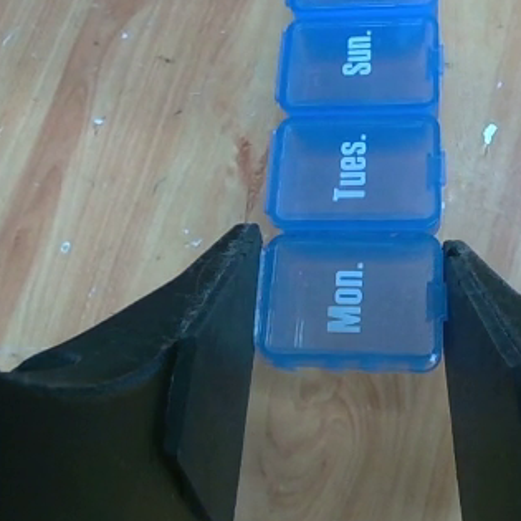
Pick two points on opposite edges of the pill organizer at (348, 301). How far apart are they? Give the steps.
True size ≈ 2.7 cm
Opposite edges: (350, 234), (350, 368)
Size in the image = 368 - 234 = 134 px
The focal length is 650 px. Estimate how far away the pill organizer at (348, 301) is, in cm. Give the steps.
Distance = focal length × true size / size in the image = 650 × 2.7 / 134 = 13.1 cm
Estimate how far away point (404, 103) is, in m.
0.146
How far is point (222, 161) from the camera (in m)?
0.193
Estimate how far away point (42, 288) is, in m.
0.188
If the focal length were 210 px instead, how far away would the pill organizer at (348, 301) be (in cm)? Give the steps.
Distance = focal length × true size / size in the image = 210 × 2.7 / 134 = 4.2 cm
